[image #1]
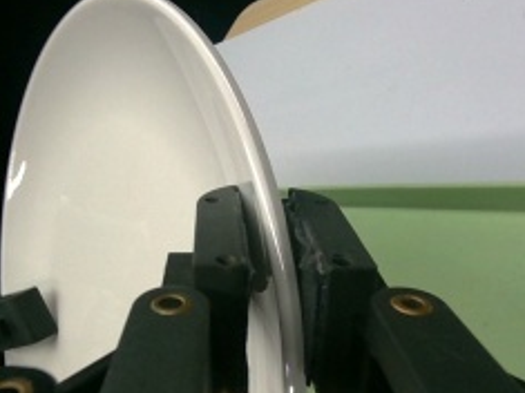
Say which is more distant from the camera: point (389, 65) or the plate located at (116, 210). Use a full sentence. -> Seen from the camera, of point (389, 65) and the plate located at (116, 210) the further one is point (389, 65).
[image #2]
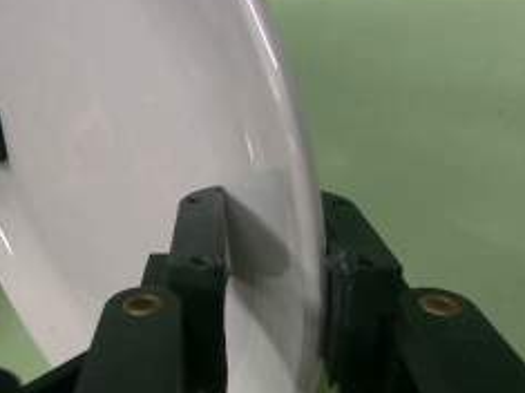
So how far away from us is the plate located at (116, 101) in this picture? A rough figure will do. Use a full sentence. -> Judging by eye, the plate located at (116, 101) is 14 centimetres from the camera.
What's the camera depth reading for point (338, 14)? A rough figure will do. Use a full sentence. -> From the viewpoint of this photo, point (338, 14) is 21 centimetres away.
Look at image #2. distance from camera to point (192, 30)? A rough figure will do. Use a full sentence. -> The depth of point (192, 30) is 10 centimetres.
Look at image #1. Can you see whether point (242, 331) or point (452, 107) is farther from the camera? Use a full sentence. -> Of point (242, 331) and point (452, 107), the one sitting further away is point (452, 107).
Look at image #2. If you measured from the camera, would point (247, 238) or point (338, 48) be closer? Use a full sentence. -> Of point (247, 238) and point (338, 48), the lower depth value goes to point (247, 238).
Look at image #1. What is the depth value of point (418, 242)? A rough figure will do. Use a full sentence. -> The estimated depth of point (418, 242) from the camera is 24 centimetres.
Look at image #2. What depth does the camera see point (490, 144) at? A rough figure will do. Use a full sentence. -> The picture puts point (490, 144) at a depth of 15 centimetres.
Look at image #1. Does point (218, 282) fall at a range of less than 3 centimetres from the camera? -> No
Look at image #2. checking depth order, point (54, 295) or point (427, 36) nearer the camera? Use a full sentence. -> Of the two, point (54, 295) and point (427, 36), the one nearest the camera is point (427, 36).
